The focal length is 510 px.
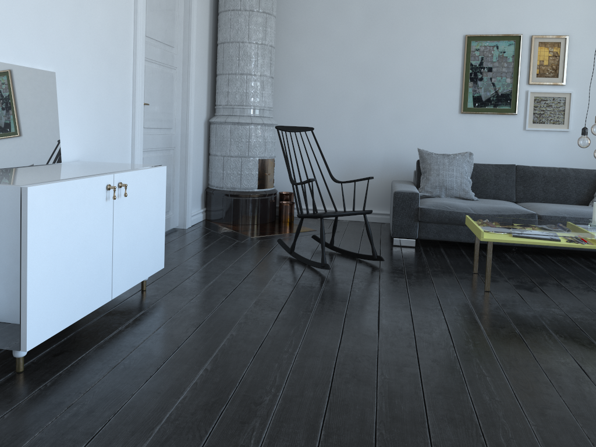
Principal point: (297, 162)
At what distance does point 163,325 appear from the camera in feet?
8.17

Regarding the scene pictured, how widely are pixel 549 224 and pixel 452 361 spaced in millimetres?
8118

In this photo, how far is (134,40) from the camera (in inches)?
146

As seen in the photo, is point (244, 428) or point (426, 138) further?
point (426, 138)

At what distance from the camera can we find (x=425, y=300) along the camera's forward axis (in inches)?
119

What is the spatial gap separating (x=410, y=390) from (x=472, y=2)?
4.43 meters

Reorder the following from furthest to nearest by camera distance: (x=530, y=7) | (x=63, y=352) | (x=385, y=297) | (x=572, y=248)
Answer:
(x=530, y=7)
(x=572, y=248)
(x=385, y=297)
(x=63, y=352)

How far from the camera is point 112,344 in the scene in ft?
7.41

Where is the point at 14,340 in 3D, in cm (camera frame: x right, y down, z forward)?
(-104, 66, 189)

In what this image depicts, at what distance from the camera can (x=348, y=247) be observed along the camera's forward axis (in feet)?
14.3

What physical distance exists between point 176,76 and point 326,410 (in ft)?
11.3

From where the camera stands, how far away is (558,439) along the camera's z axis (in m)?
1.67

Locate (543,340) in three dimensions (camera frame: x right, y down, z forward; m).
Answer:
(1.20, 0.86, 2.49)

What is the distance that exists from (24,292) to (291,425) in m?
1.07

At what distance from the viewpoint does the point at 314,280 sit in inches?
131

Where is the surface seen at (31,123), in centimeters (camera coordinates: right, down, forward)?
(-137, -20, 263)

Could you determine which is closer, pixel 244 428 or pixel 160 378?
pixel 244 428

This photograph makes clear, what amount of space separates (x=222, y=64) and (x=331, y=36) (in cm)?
124

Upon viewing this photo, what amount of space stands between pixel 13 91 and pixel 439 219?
3272 millimetres

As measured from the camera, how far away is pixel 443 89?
541cm

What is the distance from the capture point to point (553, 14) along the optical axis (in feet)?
17.0

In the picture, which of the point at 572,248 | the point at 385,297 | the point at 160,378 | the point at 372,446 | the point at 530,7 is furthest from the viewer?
the point at 530,7

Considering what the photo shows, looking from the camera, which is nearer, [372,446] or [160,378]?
[372,446]
